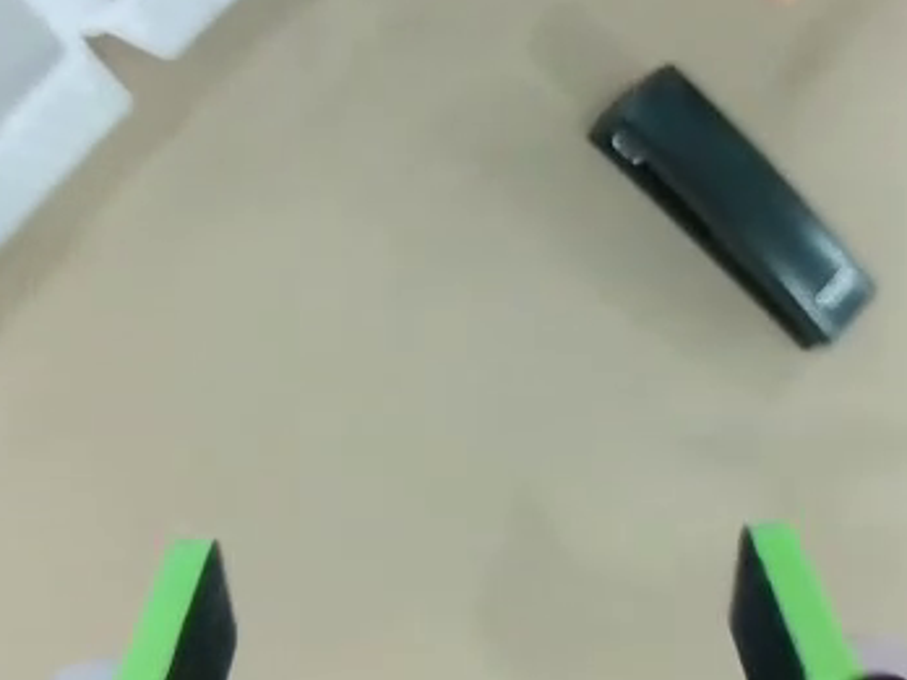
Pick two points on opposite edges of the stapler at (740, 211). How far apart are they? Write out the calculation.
Physical span: about 11.4 cm
Opposite edges: (621, 92), (851, 322)
Span in pixels = sqrt((851 - 621)^2 + (322 - 92)^2) = 325 px
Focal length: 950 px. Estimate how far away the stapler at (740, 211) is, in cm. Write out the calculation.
Distance from the camera = focal length * physical span / span in pixels = 950 * 11.4 / 325 = 33.3 cm
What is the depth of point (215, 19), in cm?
37.9
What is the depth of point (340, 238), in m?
0.37
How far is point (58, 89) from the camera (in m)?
0.31
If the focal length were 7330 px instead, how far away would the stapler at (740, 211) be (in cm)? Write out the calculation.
Distance from the camera = focal length * physical span / span in pixels = 7330 * 11.4 / 325 = 257.1 cm
